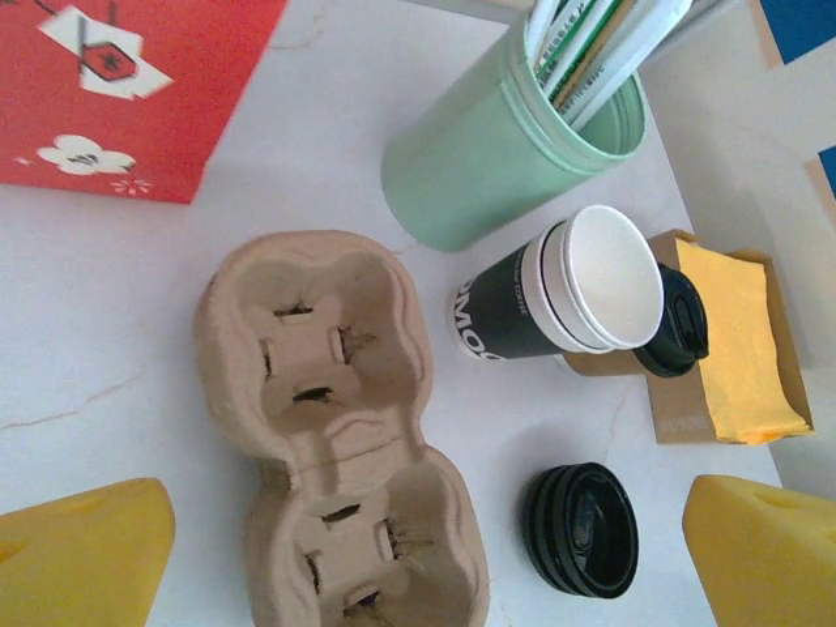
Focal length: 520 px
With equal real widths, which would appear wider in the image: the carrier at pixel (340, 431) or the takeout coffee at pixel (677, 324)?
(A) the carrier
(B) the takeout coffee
A

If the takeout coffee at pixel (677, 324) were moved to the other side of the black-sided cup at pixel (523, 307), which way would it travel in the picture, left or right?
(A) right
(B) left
B

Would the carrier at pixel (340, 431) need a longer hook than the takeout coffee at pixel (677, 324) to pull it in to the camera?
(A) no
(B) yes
A

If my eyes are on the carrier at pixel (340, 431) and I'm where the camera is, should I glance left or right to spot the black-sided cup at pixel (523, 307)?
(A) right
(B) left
A

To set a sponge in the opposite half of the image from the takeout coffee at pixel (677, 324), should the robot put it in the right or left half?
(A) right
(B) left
B

